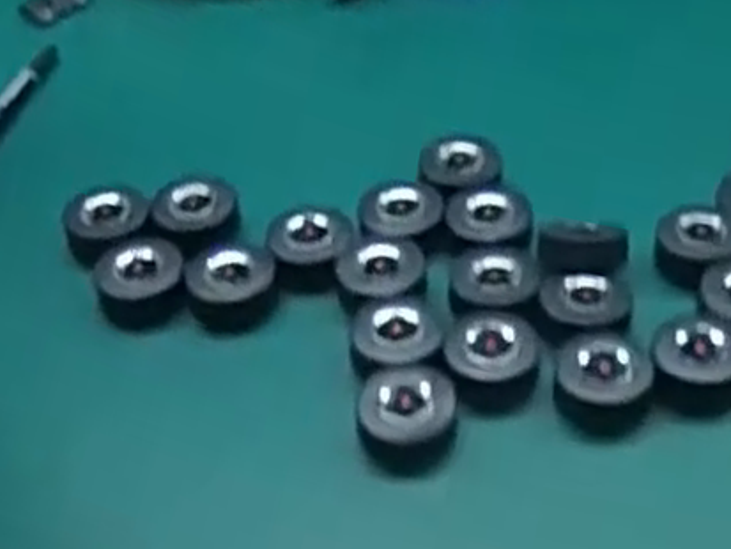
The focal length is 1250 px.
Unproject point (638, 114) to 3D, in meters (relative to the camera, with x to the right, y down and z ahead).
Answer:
(0.178, -0.105, 0.809)

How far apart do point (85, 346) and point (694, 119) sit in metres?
0.449

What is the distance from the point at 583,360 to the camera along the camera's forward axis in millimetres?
474

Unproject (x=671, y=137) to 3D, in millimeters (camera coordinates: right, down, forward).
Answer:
(200, -90, 810)

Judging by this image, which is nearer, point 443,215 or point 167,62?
point 443,215

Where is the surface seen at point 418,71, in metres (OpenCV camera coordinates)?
(0.033, -0.127, 0.787)

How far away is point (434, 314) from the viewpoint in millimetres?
504

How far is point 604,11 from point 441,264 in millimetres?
331

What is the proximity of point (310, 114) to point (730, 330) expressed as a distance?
360 mm

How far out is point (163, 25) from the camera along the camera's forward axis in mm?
732

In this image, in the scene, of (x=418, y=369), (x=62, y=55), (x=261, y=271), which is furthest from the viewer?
(x=62, y=55)

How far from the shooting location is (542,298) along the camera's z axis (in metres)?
0.501

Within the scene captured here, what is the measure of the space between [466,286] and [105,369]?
154 mm

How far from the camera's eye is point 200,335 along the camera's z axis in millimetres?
540

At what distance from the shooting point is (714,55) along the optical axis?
0.797 meters

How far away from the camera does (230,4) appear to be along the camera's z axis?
2.448 feet

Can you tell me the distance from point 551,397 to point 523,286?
0.051 m

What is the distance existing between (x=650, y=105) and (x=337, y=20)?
0.212 m

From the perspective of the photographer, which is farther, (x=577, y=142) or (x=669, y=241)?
(x=577, y=142)

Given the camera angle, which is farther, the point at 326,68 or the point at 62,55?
the point at 326,68

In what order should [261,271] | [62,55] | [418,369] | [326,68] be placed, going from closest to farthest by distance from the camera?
[418,369]
[261,271]
[62,55]
[326,68]

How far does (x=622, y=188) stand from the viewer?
0.818 m

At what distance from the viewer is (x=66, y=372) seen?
52.8 centimetres
